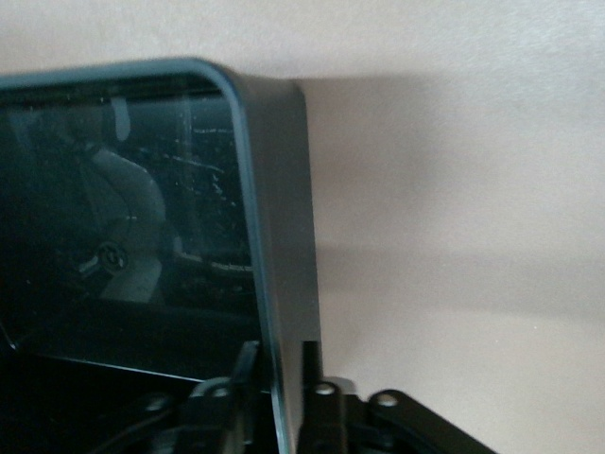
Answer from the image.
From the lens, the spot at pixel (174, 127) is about 18.8 cm away.
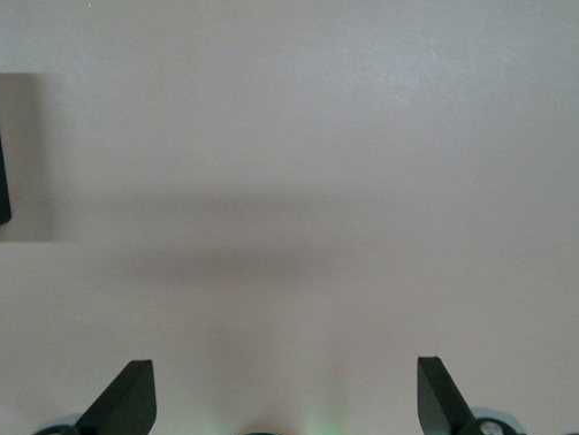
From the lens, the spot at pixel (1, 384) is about 77.7 cm away.
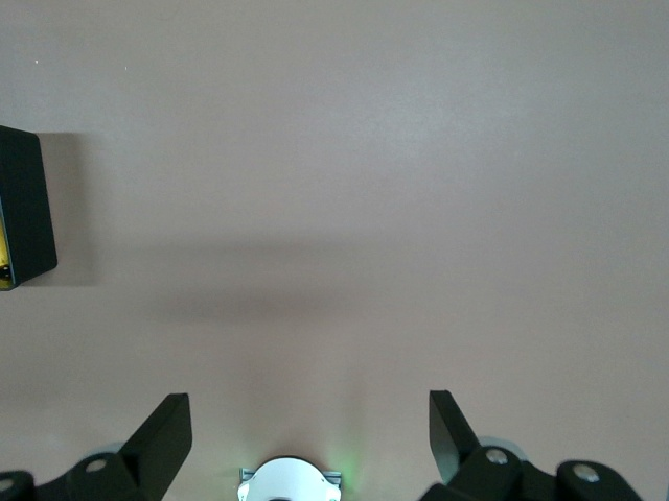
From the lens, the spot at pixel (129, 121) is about 62.9 cm away.
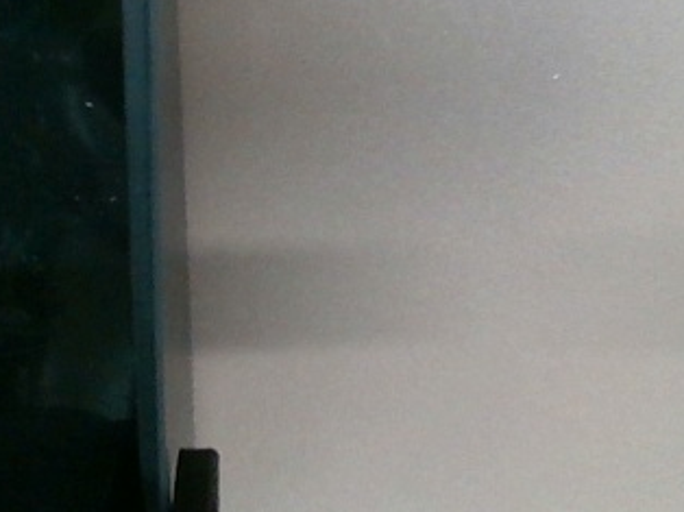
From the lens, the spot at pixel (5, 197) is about 20.4 cm away.
